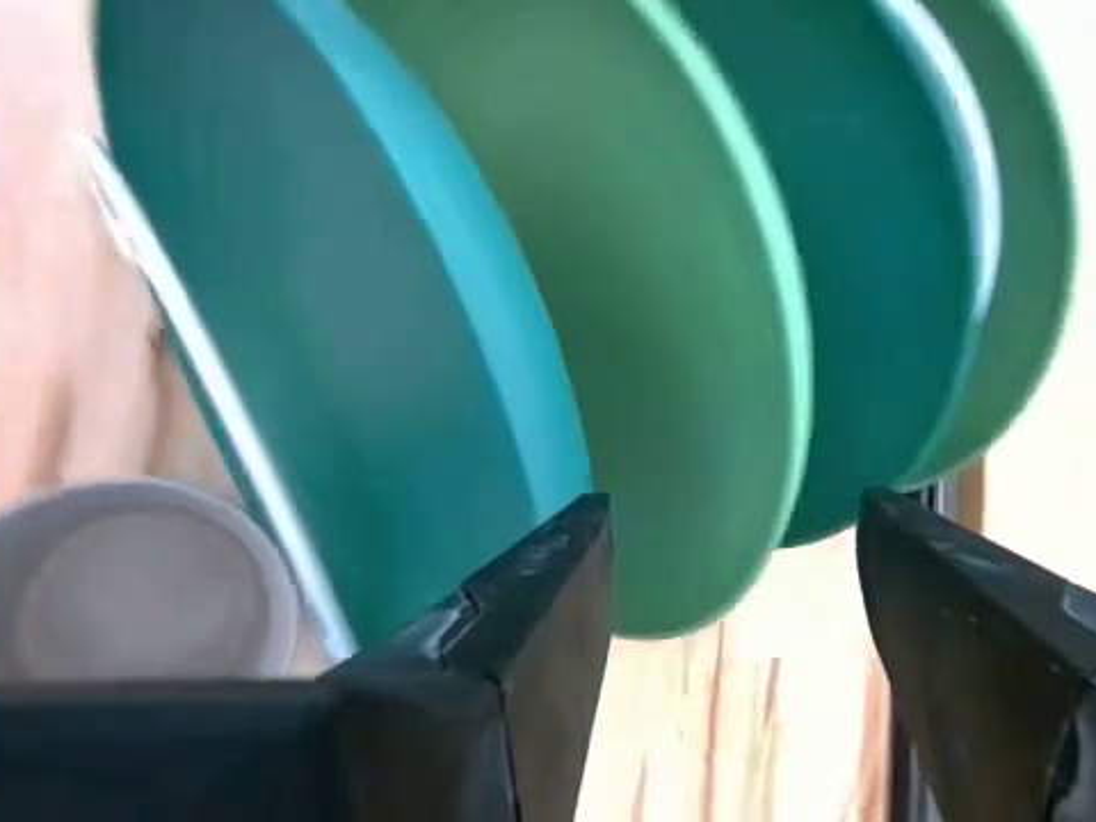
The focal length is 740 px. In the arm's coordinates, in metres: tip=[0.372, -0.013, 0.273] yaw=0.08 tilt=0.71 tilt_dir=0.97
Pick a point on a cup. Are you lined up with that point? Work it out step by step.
Cup: at (97, 594)
Spot straight below the gripper: (399, 537)
Error right in the image ≈ -0.106 m
Error up in the image ≈ -0.020 m
Image right, in the arm's axes = (cos(yaw), sin(yaw)) = (cos(0.08), sin(0.08)) = (0.997, 0.080)
Image up, in the arm's axes = (-sin(yaw), cos(yaw)) = (-0.080, 0.997)
Move = error right × image right + error up × image up = -0.106 × (0.997, 0.080) + (-0.020) × (-0.080, 0.997) = (-0.104, -0.028) m
Goal = tip + move = (0.372, -0.013) + (-0.104, -0.028) = (0.268, -0.041) m
Distance to move = √((-0.104)² + (-0.028)²) = 0.108 m
Lined up (within 0.02 m)? 0.108 ≥ 0.02, so no
